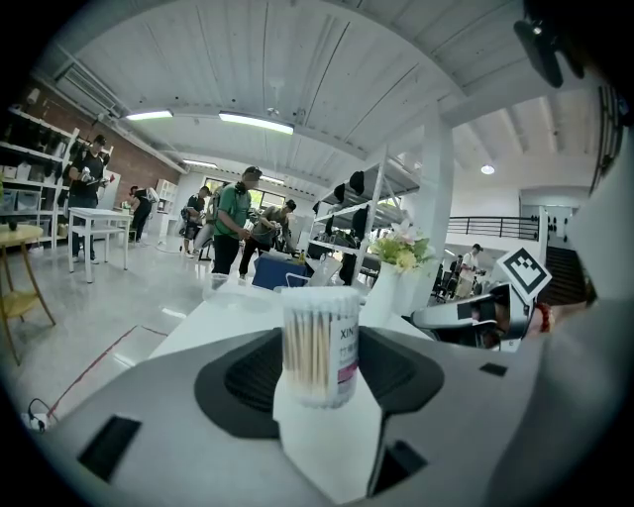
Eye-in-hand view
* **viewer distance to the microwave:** not found
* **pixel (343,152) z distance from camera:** 2.35 m
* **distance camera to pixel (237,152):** 3.26 m
